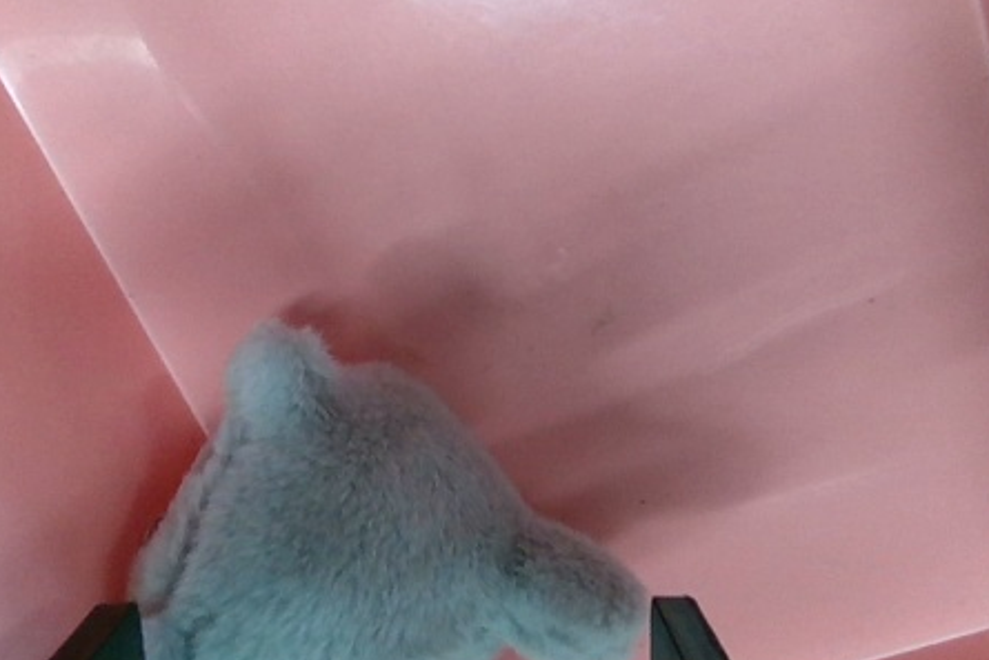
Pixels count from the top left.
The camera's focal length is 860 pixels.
The approach-axis offset between the TCP and the pink bin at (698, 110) is 5.0 centimetres.
Counting only the direction the gripper points, the small grey plush toy is ahead of the jaw tips by 1.1 centimetres.
To line the gripper up with the pink bin in its own frame, it must move 10.0 centimetres up.
The sideways correction needed to align the end effector with the small grey plush toy is 1.2 centimetres to the left.
The arm's lateral step to align the jaws with the pink bin is 6.9 centimetres to the right.
Viewed through the wrist-mounted camera, the small grey plush toy is displaced vertically from the gripper's boresight by 0.5 centimetres up.
